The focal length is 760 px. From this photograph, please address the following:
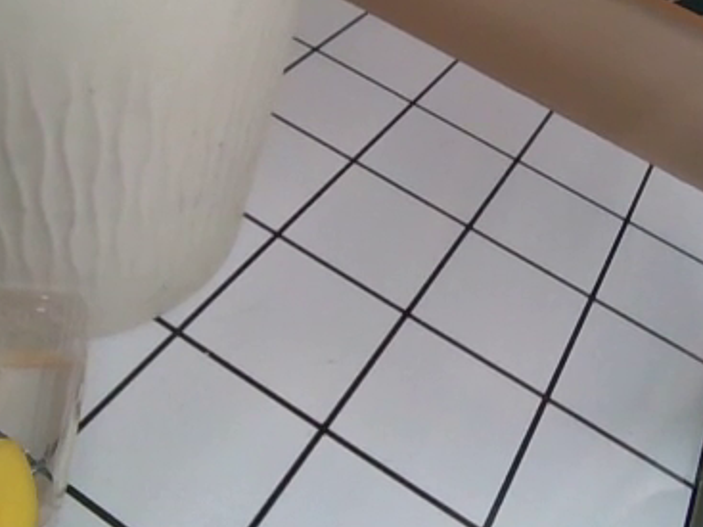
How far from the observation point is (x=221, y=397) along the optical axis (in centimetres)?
42.0

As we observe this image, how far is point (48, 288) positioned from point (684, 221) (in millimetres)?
484

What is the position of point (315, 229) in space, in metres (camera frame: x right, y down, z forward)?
(-0.024, -0.024, 0.515)

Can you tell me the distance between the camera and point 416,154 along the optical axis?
590mm

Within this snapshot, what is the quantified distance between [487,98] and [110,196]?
0.415 metres

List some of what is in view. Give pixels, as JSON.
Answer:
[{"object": "crumpled clear bottle", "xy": [6, 374]}]

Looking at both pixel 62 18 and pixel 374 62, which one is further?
pixel 374 62

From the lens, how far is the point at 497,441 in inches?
17.23

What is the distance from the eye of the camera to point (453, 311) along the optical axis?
0.494 metres

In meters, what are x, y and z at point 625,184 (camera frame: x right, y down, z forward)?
(0.231, -0.066, 0.623)

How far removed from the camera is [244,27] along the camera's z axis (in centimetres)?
30.4

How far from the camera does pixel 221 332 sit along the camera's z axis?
17.60 inches

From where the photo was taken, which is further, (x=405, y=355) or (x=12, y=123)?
(x=405, y=355)

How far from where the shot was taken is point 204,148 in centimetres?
34.8

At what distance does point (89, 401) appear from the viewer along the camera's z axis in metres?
0.404

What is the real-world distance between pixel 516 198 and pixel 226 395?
11.02 inches

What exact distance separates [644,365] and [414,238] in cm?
17.6
